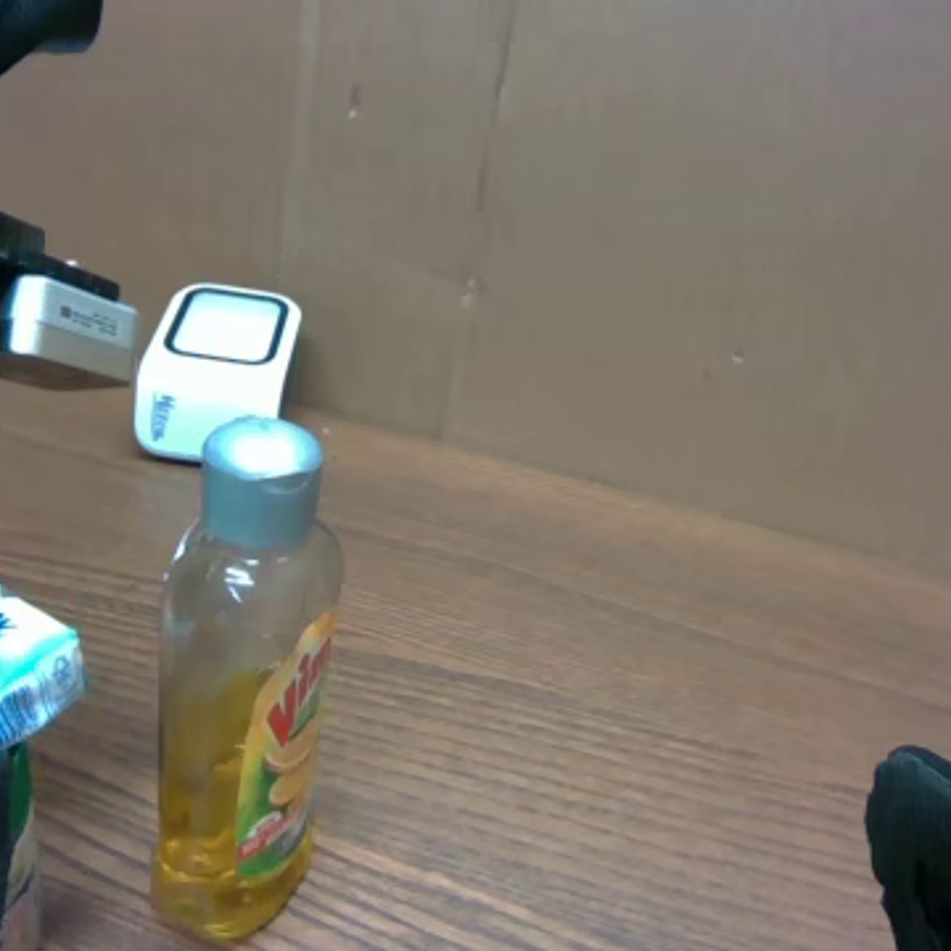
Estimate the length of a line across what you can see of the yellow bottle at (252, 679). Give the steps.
True span ≈ 4.4 cm
Edges: (162, 669), (322, 687)
Apparent span = √((322 − 162)² + (687 − 669)²) = 161 px
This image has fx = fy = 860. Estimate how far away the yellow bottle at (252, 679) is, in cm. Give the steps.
Distance from the camera = focal length × true span / apparent span = 860 × 4.4 / 161 = 23.5 cm
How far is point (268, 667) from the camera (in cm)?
22.6
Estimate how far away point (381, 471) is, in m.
0.599
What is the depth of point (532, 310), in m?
0.607
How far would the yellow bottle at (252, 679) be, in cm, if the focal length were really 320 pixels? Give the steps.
Distance from the camera = focal length × true span / apparent span = 320 × 4.4 / 161 = 8.7 cm
